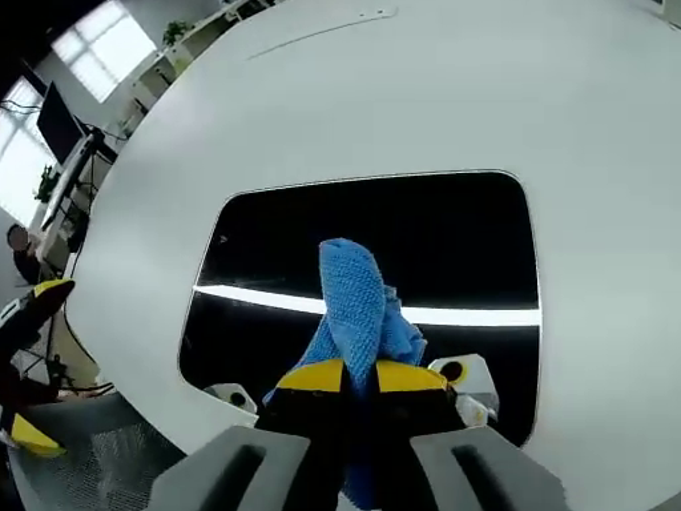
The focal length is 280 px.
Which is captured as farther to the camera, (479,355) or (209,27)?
(209,27)

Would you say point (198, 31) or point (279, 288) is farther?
point (198, 31)

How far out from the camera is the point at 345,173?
7.93 inches

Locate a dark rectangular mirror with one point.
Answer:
(448, 240)

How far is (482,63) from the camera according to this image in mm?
206

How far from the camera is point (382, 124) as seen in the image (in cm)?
21.1

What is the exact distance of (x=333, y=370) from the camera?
95mm

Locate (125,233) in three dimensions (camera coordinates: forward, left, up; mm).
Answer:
(316, 311, 25)

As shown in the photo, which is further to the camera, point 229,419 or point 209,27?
point 209,27

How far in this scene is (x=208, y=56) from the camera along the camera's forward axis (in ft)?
2.157

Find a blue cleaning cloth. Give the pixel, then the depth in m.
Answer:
(358, 313), 0.110 m

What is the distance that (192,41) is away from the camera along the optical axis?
8.516 feet

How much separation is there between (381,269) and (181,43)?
166.73 inches

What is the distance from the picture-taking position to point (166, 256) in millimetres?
248

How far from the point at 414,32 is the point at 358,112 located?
0.622ft

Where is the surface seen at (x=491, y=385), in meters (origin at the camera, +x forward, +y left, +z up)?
(0.107, -0.070, -0.062)

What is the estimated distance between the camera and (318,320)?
0.510ft

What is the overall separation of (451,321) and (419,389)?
56 millimetres

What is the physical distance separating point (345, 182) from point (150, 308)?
0.719ft
